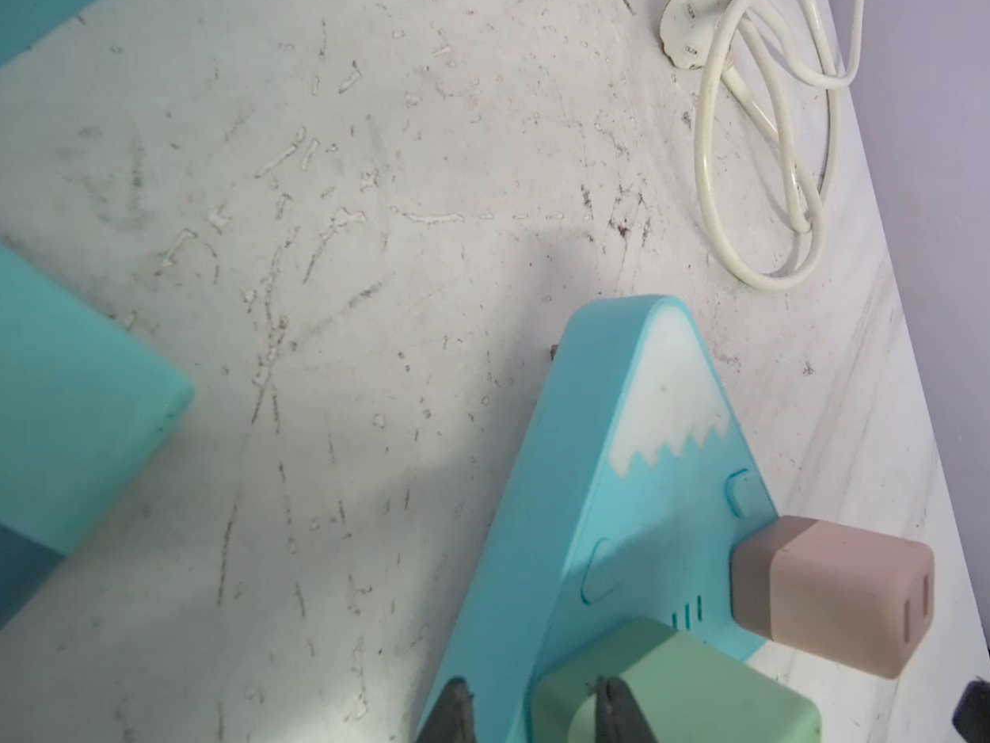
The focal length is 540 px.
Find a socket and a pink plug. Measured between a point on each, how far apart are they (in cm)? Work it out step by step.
Socket: at (693, 23), depth ≈ 24.7 cm
Pink plug: at (831, 588), depth ≈ 14.8 cm
Offset across the image ≈ 21.4 cm
Depth offset = 24.7 - 14.8 = 9.9 cm
Total distance = √(offset across the image² + depth offset²) = √(21.4² + 9.9²) = 23.6 cm
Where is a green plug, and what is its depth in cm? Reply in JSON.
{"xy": [725, 729], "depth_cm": 10.0}
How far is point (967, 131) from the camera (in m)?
0.428
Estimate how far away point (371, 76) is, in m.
0.157
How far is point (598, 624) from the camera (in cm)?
12.9
